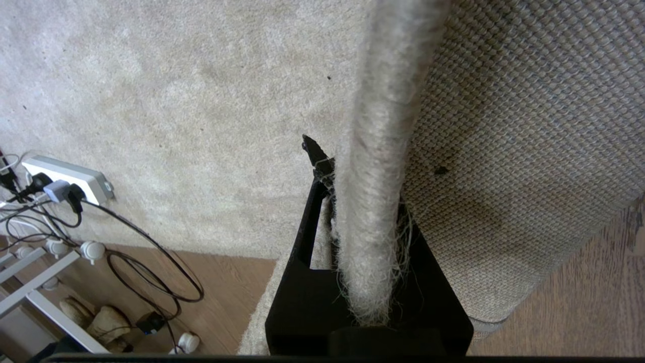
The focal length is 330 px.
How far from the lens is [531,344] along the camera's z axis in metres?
0.396

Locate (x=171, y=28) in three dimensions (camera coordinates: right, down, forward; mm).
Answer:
(-153, -159, 324)

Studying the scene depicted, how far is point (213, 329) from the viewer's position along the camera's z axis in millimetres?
809

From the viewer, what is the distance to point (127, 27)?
347 mm

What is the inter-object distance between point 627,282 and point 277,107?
0.369m

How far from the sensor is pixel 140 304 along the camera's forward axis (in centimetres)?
94.0

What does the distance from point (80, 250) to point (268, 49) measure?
75.8cm

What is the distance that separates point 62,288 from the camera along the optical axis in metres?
1.212

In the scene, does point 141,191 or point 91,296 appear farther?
point 91,296

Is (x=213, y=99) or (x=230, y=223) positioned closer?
(x=213, y=99)

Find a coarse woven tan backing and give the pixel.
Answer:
[529, 125]

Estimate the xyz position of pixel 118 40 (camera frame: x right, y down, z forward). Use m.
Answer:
(-0.232, -0.166, 0.364)

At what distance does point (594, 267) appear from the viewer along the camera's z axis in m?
0.306

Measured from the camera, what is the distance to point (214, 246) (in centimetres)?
53.2

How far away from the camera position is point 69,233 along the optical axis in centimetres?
79.7

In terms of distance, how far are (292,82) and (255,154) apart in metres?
0.104

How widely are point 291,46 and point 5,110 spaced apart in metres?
0.606

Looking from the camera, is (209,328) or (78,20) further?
(209,328)
